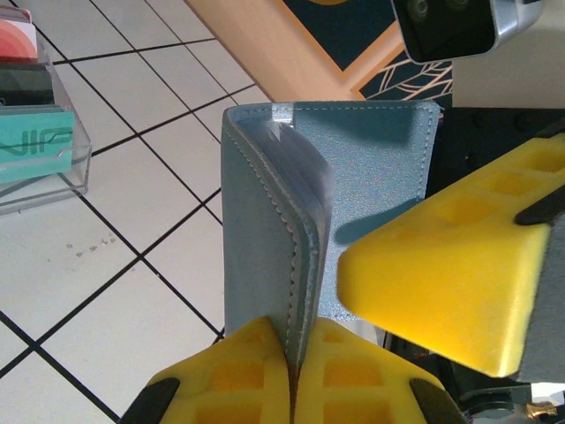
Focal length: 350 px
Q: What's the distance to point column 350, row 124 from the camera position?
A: Around 5.7 inches.
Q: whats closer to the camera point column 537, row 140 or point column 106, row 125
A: Point column 537, row 140.
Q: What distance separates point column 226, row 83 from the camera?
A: Around 21.2 inches.
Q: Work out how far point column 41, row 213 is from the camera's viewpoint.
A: Around 10.5 inches.
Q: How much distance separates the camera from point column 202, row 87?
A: Around 19.4 inches.
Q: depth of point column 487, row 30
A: Around 4.6 inches.
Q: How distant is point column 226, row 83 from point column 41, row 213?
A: Around 14.0 inches.
